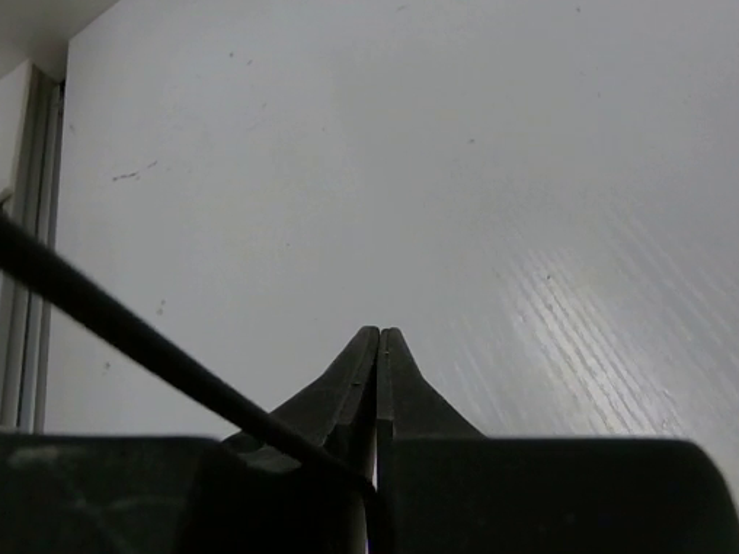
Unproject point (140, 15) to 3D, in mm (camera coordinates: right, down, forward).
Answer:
(-200, -229, 502)

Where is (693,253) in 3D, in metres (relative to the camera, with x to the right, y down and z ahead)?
(0.107, -0.008, 0.181)

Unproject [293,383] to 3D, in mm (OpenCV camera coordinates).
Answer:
(-31, 44, 239)

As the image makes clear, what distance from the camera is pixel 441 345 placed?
0.213 metres

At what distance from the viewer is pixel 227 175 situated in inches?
12.94

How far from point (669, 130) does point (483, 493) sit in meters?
0.214

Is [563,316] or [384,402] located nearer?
[384,402]

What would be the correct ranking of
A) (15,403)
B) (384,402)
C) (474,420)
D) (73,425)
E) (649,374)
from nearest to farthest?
(384,402)
(649,374)
(474,420)
(73,425)
(15,403)

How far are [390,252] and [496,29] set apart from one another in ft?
0.417

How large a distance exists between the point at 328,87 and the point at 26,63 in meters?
0.399

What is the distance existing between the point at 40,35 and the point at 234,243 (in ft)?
1.341

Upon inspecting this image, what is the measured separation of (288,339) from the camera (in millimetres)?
251

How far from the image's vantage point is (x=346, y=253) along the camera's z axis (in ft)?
0.843

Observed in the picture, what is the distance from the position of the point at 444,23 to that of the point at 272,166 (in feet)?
0.389

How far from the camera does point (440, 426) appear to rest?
0.083 metres

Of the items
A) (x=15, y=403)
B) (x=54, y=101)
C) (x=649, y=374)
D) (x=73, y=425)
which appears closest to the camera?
(x=649, y=374)

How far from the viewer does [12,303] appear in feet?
1.274

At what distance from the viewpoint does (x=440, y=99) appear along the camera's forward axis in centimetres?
27.2

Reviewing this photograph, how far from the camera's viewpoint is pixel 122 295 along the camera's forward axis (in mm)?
325

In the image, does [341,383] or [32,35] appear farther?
[32,35]

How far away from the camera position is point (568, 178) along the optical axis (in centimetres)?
21.8

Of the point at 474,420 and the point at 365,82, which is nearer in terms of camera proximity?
the point at 474,420

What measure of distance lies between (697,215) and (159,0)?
481mm
